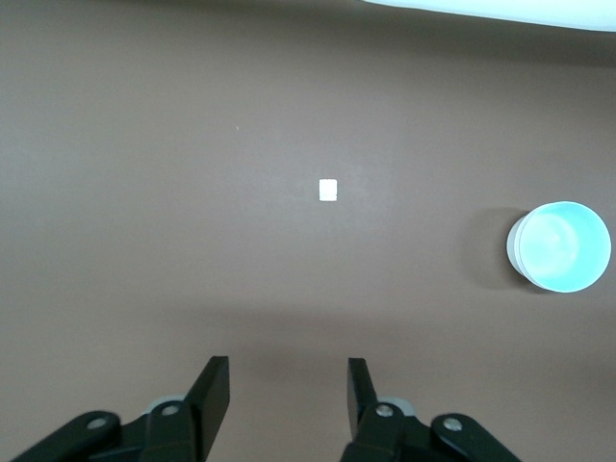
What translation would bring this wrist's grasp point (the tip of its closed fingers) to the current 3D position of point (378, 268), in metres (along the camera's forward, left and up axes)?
(0.373, -0.108, 0.015)

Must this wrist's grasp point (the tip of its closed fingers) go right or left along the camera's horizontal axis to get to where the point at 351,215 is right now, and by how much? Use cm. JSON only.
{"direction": "right", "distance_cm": 6.9}

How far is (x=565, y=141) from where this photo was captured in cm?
53.5

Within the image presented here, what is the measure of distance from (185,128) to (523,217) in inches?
19.94

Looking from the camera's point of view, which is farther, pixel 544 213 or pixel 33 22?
pixel 33 22

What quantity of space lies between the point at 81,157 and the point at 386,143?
0.45 m

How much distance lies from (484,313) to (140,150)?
21.78 inches

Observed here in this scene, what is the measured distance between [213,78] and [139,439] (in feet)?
1.74

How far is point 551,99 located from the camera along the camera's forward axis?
0.54m

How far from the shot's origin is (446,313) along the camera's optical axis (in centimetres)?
53.6

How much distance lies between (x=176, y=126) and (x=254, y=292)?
0.27m

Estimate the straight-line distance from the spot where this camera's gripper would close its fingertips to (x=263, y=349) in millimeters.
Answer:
392

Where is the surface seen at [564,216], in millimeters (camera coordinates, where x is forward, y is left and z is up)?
(508, -348, 26)

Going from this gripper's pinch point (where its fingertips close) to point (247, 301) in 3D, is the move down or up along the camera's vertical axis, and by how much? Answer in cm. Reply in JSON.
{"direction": "down", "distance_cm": 3.4}

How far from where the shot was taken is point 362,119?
1.771 feet

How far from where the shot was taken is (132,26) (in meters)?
0.54

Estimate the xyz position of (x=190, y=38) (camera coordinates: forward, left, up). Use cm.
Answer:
(54.3, 17.7, 28.9)

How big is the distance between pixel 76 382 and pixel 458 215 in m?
0.61

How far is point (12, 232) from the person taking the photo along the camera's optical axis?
54.3 centimetres

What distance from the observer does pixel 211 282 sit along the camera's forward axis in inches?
21.26

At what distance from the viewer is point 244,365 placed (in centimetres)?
53.8

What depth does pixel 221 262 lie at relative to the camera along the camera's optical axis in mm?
540

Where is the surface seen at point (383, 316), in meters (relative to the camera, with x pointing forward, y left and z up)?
(0.536, -0.104, -0.116)
